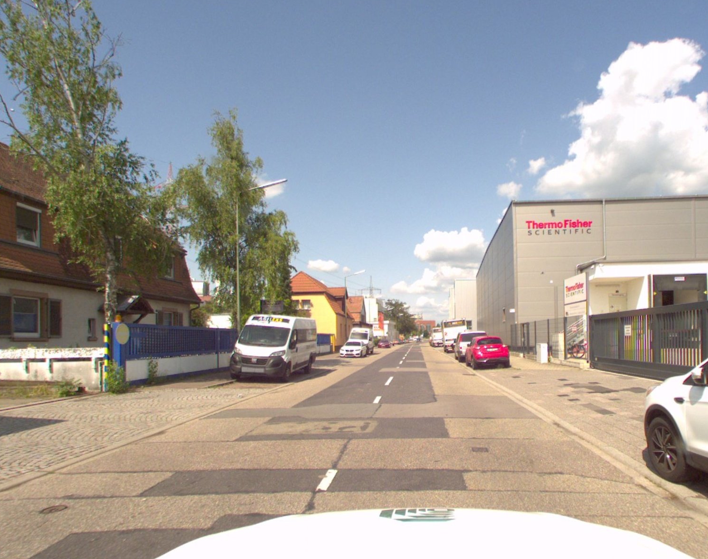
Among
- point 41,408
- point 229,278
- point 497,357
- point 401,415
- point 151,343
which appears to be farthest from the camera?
point 229,278

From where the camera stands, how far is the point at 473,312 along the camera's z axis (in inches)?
2952

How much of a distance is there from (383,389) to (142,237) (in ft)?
29.0

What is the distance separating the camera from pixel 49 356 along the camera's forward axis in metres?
14.2

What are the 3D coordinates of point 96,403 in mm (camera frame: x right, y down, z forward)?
(-6046, 2990, 11571)

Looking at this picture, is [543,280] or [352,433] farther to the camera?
[543,280]

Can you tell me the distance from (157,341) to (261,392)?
4.74 meters

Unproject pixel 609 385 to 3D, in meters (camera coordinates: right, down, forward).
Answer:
(7.01, 2.82, 11.49)

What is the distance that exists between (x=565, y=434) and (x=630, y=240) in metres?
28.2

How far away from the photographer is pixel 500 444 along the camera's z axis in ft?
19.7

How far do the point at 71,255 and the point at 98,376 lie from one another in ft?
23.1

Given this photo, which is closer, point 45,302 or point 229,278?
point 45,302

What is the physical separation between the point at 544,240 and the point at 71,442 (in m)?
29.7

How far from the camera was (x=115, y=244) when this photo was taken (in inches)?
631

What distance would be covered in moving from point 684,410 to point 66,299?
2007 cm

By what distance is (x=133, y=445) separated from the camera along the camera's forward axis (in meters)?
7.13

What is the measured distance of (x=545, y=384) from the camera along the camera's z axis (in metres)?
12.6

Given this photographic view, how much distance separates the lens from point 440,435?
666 cm

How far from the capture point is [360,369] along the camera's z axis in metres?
22.6

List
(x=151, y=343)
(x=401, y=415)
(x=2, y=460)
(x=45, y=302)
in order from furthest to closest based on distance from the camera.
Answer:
(x=45, y=302) → (x=151, y=343) → (x=401, y=415) → (x=2, y=460)

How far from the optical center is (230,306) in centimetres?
2464

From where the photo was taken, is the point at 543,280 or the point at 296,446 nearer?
the point at 296,446

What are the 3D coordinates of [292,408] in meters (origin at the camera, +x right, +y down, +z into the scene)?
(-1.28, 2.79, 10.01)
